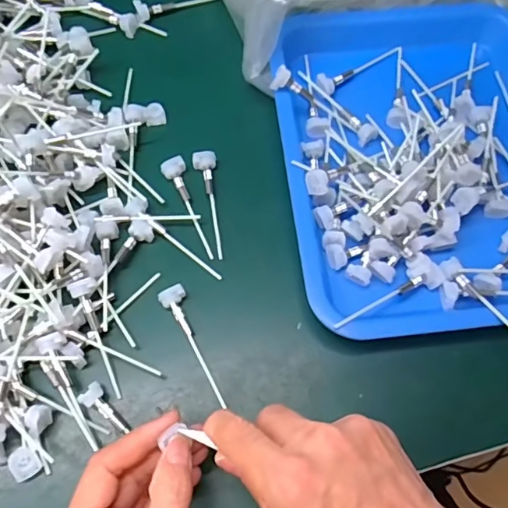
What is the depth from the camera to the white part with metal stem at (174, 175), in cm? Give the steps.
Opposite edges: (160, 164), (213, 259)
Actual size parallel to the image plane ≈ 8.4 cm
Size in pixels = √((213 - 160)² + (259 - 164)²) = 109 px
Focal length ≈ 510 px
Depth = focal length · actual size / size in pixels = 510 · 8.4 / 109 = 39.3 cm
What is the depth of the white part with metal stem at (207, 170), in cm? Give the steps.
Opposite edges: (211, 150), (218, 259)
Actual size parallel to the image plane ≈ 8.4 cm
Size in pixels = √((218 - 211)² + (259 - 150)²) = 109 px
Depth = focal length · actual size / size in pixels = 510 · 8.4 / 109 = 39.3 cm
